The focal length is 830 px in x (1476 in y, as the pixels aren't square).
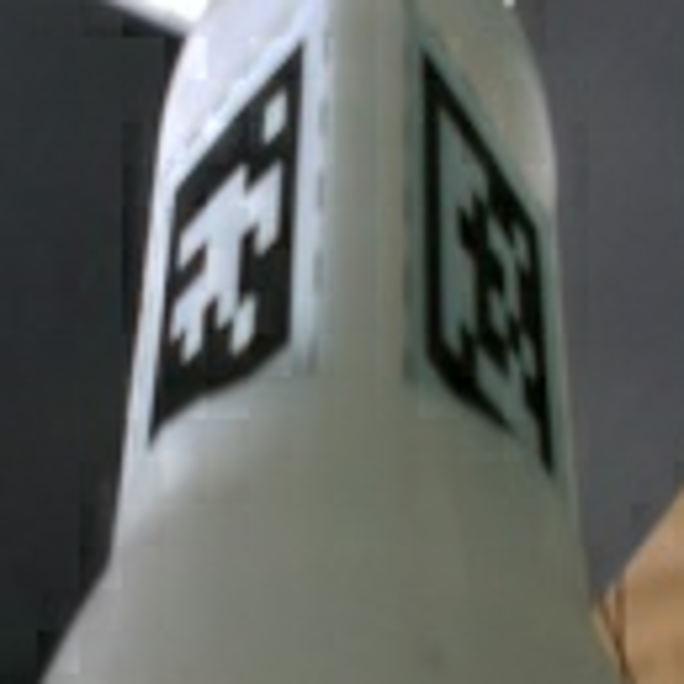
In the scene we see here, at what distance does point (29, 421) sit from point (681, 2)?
24.2cm

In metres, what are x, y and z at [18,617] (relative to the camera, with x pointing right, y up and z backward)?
(-0.154, -0.074, -0.387)

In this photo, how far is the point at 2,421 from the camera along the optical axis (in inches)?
12.73

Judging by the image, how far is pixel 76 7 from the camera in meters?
0.240

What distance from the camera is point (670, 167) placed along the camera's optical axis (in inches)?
10.76

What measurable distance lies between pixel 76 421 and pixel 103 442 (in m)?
0.012

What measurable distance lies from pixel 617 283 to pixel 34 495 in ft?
0.766

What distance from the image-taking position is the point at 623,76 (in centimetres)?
25.7

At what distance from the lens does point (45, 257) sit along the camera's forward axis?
11.20 inches

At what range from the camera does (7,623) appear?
390 millimetres

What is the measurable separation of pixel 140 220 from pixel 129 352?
0.040m

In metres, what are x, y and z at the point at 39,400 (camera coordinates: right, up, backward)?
(-0.118, -0.013, -0.317)

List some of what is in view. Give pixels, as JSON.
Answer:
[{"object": "bulb", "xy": [320, 474]}]

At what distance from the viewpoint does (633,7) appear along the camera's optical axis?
0.247m

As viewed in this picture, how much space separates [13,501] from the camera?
0.347 meters
